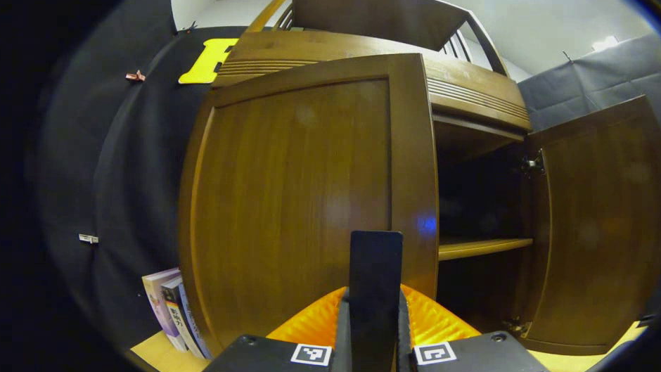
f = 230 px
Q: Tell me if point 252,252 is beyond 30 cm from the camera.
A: No
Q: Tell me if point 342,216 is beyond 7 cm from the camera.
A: Yes
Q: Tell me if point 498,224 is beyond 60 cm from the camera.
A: No
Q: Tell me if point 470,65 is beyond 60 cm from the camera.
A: No
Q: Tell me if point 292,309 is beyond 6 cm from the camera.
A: Yes
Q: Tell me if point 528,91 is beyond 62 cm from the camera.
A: Yes
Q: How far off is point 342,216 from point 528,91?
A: 150.1 cm
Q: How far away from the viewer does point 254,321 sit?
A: 16.5 cm
